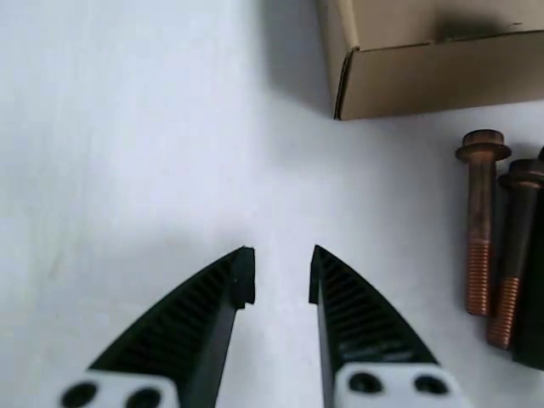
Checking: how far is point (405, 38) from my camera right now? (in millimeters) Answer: 193 millimeters.
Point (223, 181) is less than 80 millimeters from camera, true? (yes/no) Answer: No.
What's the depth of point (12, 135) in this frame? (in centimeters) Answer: Somewhere near 19.6 centimeters.
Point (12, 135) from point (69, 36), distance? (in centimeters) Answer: approx 6.3 centimeters
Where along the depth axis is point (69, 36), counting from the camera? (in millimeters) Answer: It's about 212 millimeters away.
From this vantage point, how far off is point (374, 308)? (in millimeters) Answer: That's 100 millimeters.
